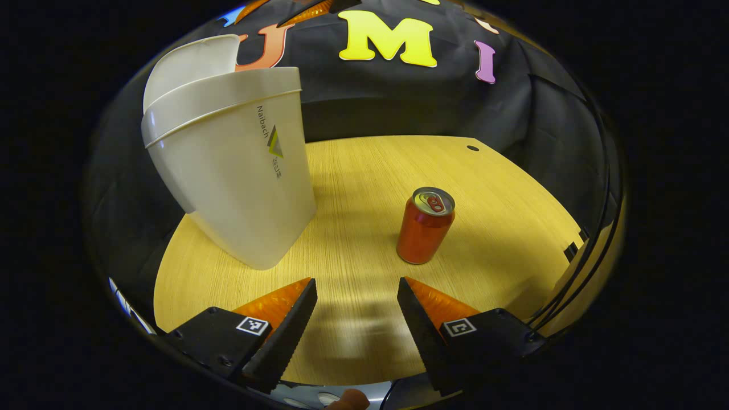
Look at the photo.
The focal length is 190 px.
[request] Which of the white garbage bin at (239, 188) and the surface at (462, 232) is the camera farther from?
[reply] The surface at (462, 232) is more distant.
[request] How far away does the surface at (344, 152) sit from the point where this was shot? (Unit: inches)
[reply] Looks like 20.6 inches.
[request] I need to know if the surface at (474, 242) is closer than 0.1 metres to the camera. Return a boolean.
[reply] false
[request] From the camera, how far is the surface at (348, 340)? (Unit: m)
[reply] Roughly 0.165 metres.
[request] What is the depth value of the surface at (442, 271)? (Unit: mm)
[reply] The surface at (442, 271) sits about 235 millimetres away.
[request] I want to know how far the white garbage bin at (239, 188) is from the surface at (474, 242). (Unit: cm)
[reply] Roughly 35.1 centimetres.
